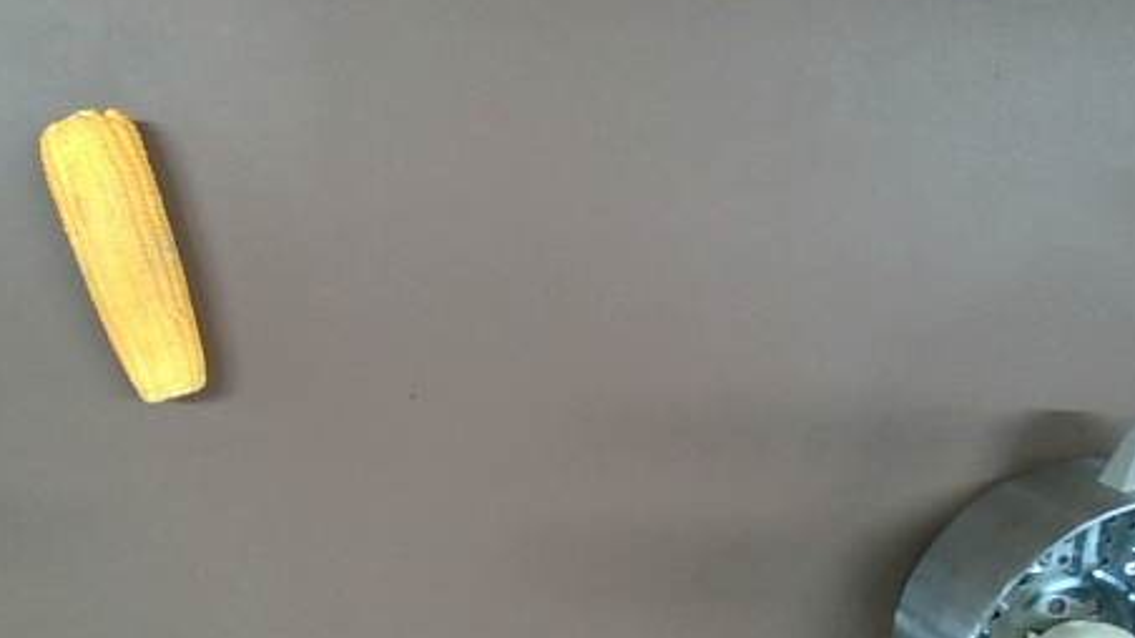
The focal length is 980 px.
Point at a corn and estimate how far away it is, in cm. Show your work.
Location: (94, 154)
Edge pixels: (79, 115), (173, 396)
Apparent size = √((173 − 79)² + (396 − 115)²) = 296 px
Physical size ≈ 15.1 cm
Distance = focal length × physical size ÷ apparent size = 980 × 15.1 ÷ 296 = 50.0 cm
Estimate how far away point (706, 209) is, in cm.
54.2
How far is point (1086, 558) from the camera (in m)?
0.587
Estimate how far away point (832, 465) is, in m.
0.571
